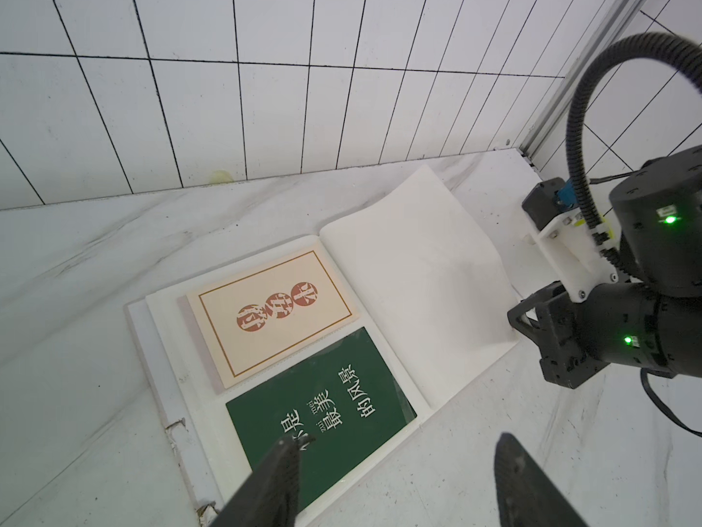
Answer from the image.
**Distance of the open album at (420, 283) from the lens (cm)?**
40.9 cm

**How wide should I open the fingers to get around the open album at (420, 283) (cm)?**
23.3 cm

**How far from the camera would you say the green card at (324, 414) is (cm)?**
29.6 cm

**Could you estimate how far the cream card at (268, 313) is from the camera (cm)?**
33.1 cm

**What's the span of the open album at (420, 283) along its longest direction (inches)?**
15.4 in

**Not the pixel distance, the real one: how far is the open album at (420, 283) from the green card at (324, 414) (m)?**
0.183 m

